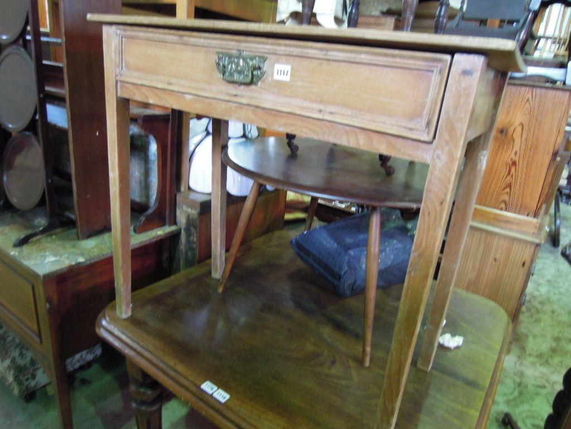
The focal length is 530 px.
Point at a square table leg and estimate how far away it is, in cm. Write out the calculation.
Position in the image: (117, 172)
Endpoints: (110, 28), (126, 316)
Span in pixels = √((126 − 110)² + (316 − 28)²) = 288 px
Real span ≈ 72.0 cm
Depth = focal length × real span ÷ span in pixels = 530 × 72.0 ÷ 288 = 132.5 cm
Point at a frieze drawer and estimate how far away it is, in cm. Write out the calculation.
Position in the image: (293, 76)
Endpoints: (122, 53), (442, 97)
Span in pixels = √((442 − 122)² + (97 − 53)²) = 323 px
Real span ≈ 61.3 cm
Depth = focal length × real span ÷ span in pixels = 530 × 61.3 ÷ 323 = 100.6 cm
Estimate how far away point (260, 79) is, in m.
1.057
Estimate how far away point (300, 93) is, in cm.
101.8
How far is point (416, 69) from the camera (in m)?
0.908
